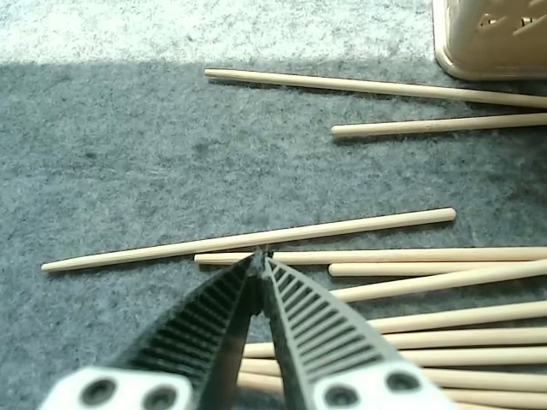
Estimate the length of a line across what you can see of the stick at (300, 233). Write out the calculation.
True span ≈ 19.3 cm
Endpoints: (41, 267), (455, 213)
Span in the image = √((455 - 41)² + (267 - 213)²) = 418 px
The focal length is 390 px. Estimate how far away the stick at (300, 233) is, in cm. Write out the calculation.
Distance from the camera = focal length · true span / span in the image = 390 · 19.3 / 418 = 18.0 cm
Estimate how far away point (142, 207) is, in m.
0.195
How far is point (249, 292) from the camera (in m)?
0.119
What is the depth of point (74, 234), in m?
0.194
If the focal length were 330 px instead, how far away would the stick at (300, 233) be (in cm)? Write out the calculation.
Distance from the camera = focal length · true span / span in the image = 330 · 19.3 / 418 = 15.2 cm
